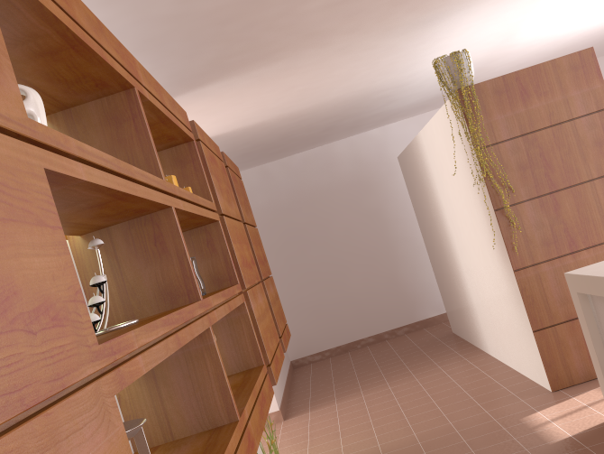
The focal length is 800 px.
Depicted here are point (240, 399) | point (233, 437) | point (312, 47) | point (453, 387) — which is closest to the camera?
point (233, 437)

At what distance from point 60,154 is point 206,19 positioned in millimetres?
2653

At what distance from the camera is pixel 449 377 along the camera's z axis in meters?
6.42

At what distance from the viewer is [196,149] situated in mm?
3228

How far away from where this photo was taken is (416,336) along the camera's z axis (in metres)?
9.24

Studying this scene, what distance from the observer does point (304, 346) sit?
9.76 meters

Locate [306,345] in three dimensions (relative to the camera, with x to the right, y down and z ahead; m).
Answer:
(0.05, 1.45, 9.76)

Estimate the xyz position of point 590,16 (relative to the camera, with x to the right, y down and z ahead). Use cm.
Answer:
(247, -180, 691)

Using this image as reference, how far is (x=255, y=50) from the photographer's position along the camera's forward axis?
4621 mm

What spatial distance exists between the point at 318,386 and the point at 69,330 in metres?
7.05

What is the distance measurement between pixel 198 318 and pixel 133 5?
174 cm

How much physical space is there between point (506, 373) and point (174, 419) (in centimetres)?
428

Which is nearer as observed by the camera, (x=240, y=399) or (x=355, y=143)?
(x=240, y=399)

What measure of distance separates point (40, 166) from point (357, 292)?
28.7 ft

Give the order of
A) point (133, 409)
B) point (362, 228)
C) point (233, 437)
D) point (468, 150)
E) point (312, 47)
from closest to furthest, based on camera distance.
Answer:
point (233, 437)
point (133, 409)
point (312, 47)
point (468, 150)
point (362, 228)

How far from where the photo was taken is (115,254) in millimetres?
2165

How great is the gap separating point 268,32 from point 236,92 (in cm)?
122

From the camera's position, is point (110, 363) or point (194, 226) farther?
point (194, 226)

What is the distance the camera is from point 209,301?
2.29 meters

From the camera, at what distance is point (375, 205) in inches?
385

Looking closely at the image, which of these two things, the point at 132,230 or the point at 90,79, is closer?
the point at 90,79

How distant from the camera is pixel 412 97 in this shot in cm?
829

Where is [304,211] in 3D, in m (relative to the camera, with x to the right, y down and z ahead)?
(0.03, -0.19, 9.80)
